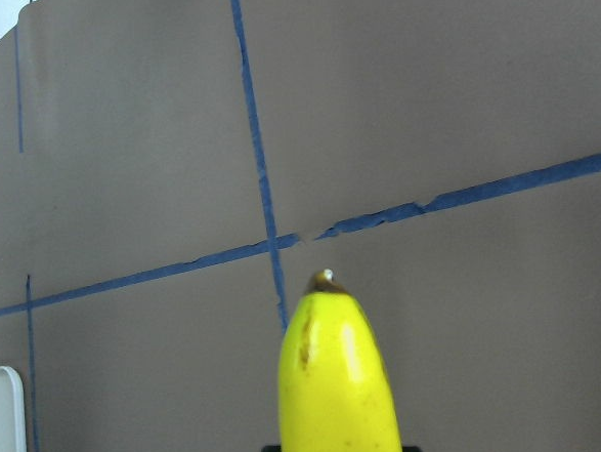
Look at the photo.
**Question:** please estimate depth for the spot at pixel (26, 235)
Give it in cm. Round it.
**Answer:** Looks like 62 centimeters.

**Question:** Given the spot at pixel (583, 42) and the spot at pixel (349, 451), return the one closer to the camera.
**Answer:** It's the spot at pixel (349, 451).

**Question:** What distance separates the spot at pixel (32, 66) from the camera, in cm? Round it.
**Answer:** Close to 63 centimeters.

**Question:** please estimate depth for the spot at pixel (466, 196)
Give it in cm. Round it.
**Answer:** Close to 30 centimeters.

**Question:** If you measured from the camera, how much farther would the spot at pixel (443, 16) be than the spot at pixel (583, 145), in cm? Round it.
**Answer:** Approximately 5 centimeters.

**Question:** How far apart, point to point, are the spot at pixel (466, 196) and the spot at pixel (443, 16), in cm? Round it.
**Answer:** About 12 centimeters.

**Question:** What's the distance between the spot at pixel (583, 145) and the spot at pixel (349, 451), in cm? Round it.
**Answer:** It comes to 23 centimeters.

